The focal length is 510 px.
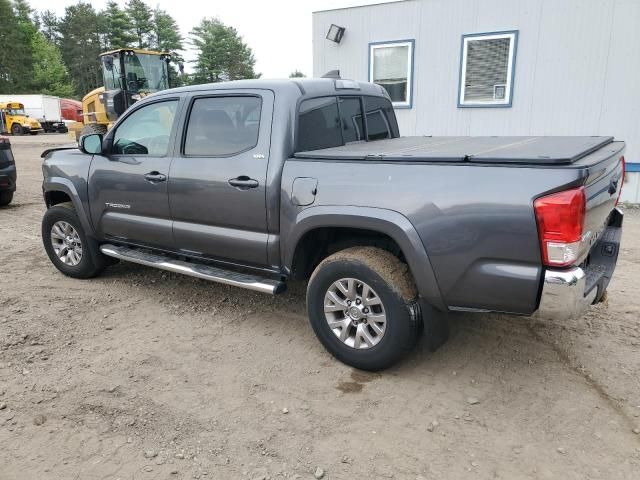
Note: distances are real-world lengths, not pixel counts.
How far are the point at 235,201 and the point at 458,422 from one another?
2.12m

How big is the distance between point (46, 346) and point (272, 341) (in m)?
1.71

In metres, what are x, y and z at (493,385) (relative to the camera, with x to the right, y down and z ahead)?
(1.11, 0.93, 3.25)

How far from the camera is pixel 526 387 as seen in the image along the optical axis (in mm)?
3213

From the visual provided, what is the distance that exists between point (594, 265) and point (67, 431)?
3.38 metres

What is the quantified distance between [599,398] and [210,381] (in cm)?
244

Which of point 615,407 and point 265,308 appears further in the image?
point 265,308

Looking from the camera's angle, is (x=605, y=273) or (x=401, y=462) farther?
(x=605, y=273)

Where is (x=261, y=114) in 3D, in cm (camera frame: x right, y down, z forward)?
(-43, -92, 370)

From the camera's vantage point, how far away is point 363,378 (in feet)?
11.0

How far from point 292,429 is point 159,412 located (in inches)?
32.3

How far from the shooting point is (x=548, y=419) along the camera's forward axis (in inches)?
113

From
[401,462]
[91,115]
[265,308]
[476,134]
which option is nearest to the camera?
[401,462]

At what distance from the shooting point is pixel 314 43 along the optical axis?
434 inches

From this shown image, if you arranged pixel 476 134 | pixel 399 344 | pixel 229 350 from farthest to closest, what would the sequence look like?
1. pixel 476 134
2. pixel 229 350
3. pixel 399 344

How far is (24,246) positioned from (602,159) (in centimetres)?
667

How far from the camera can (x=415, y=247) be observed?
9.63 ft

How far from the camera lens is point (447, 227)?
281cm

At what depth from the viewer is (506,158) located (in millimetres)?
2652

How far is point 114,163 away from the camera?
4637mm

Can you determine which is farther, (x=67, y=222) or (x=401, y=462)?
(x=67, y=222)

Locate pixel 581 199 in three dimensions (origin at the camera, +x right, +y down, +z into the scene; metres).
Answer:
(1.29, -0.20, 2.50)

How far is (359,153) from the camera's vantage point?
3.28 m
